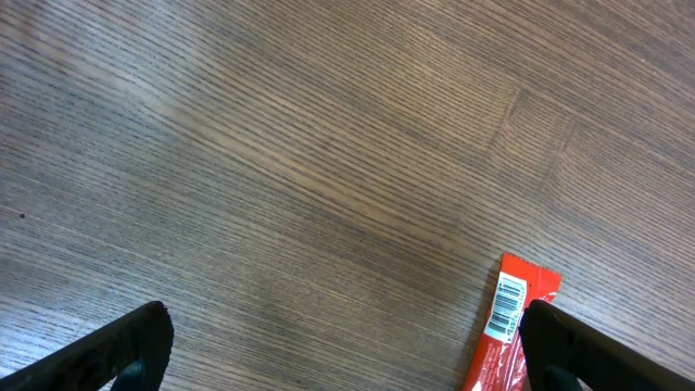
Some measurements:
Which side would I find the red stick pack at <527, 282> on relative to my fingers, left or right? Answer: Right, I think.
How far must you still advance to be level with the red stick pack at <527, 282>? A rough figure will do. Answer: 7 centimeters forward.
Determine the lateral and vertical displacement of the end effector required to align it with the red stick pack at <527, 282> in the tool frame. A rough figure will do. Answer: Go 9 centimeters right and 5 centimeters down.
